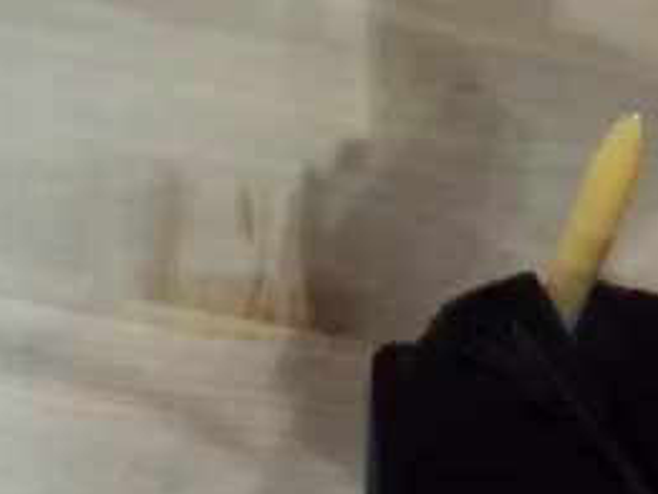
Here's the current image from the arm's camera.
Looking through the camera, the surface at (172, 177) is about 30.1 centimetres away.
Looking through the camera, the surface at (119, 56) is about 28.9 centimetres away.
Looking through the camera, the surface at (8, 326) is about 30.9 centimetres away.
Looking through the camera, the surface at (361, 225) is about 31.0 centimetres away.
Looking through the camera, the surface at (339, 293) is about 31.6 centimetres away.
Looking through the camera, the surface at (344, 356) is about 32.2 centimetres away.
